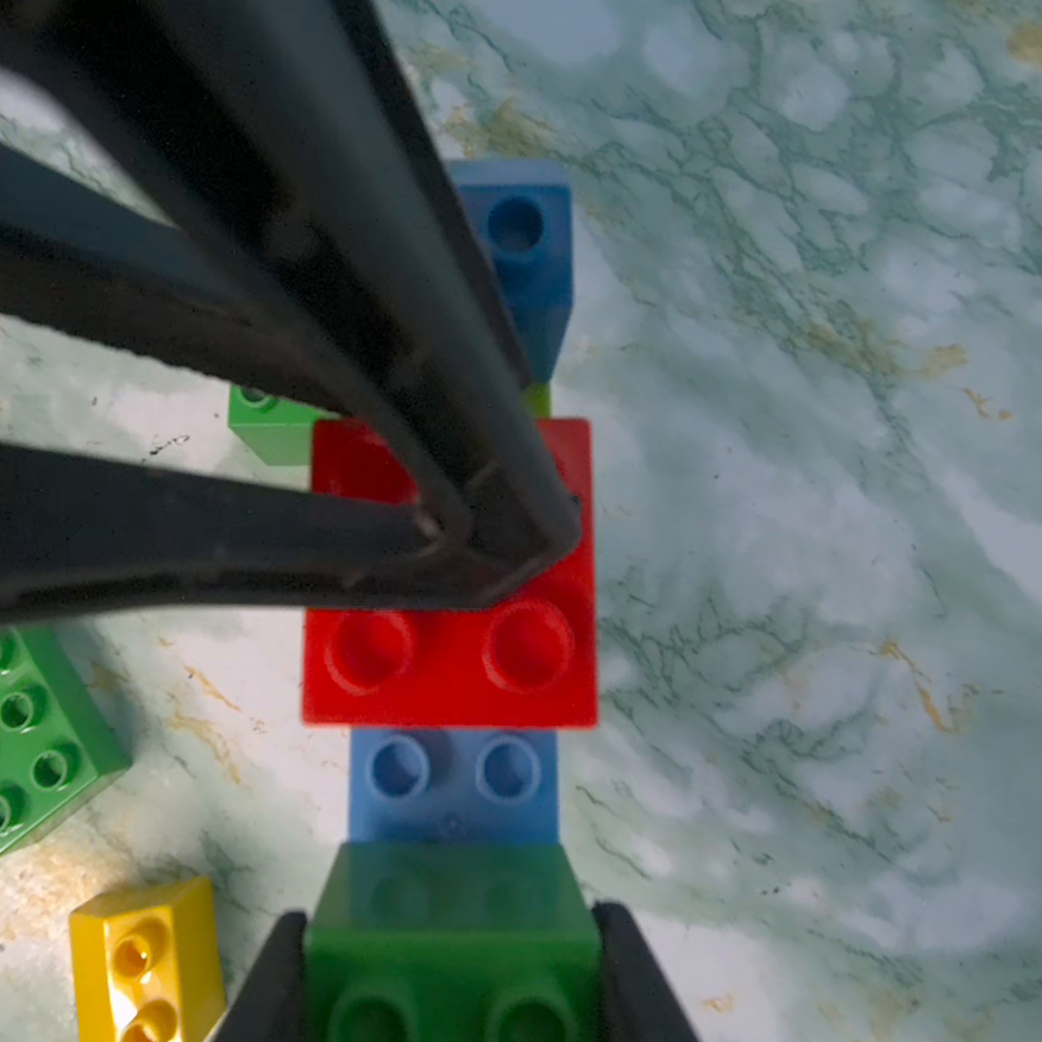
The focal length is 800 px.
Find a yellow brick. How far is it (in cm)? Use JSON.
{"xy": [149, 975], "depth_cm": 17.4}
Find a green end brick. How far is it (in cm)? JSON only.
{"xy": [450, 941], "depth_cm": 8.4}
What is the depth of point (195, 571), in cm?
6.3
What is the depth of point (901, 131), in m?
0.237
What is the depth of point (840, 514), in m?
0.217
